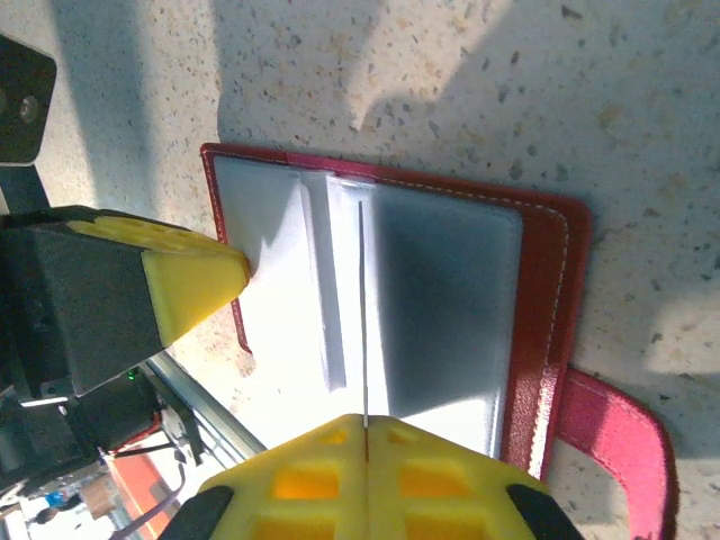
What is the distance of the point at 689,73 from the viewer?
2.74 inches

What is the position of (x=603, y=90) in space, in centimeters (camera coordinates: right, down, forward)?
(4.4, -3.3, 7.9)

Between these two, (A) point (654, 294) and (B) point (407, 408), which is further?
(B) point (407, 408)

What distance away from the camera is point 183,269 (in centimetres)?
15.6

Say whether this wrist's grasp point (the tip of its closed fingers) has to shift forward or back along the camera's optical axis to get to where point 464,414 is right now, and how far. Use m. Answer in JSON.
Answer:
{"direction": "forward", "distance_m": 0.029}

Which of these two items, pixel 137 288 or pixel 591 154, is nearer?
pixel 591 154

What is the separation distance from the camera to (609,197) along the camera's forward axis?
8.4cm

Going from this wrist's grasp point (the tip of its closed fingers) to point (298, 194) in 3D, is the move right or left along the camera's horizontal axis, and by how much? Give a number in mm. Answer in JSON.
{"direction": "left", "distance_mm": 22}

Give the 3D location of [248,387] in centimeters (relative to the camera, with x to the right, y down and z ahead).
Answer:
(-6.8, 6.8, 26.4)

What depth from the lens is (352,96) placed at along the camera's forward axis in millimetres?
122

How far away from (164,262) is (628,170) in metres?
0.136

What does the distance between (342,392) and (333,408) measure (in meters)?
0.018

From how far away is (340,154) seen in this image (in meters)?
0.135

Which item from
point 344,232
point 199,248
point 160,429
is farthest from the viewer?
point 160,429

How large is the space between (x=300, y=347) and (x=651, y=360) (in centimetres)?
12.2

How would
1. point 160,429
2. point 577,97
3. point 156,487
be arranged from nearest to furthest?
point 577,97 → point 160,429 → point 156,487

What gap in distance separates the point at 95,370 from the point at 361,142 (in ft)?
0.391

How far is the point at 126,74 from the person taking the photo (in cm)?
23.3

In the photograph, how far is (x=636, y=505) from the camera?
10.1 centimetres

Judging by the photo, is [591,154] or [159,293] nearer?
[591,154]

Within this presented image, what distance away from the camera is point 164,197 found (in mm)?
254

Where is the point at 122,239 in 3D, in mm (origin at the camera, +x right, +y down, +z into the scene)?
(-84, -12, 154)

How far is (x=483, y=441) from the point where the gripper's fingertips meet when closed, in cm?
4.4

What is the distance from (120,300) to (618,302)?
0.146m

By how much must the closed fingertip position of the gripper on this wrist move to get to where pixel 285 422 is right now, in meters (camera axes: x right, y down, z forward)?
(-0.043, 0.046, 0.148)

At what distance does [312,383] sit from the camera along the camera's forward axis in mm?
185
